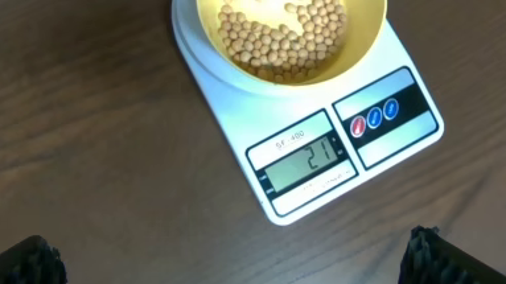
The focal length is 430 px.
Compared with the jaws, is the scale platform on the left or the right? Right
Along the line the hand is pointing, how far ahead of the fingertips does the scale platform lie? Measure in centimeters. About 20.1 cm
